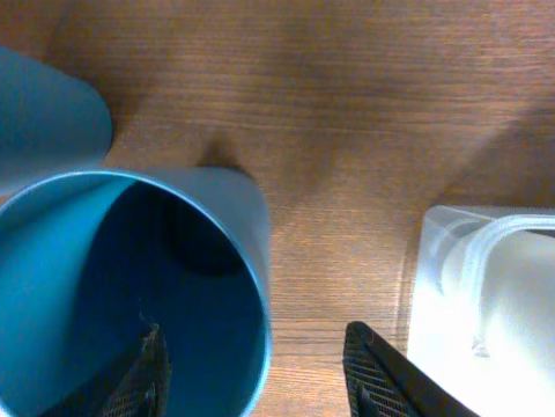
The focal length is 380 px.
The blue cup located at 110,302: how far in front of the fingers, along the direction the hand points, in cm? 7.1
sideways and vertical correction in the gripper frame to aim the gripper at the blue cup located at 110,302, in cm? left: 7.2, down: 4.8
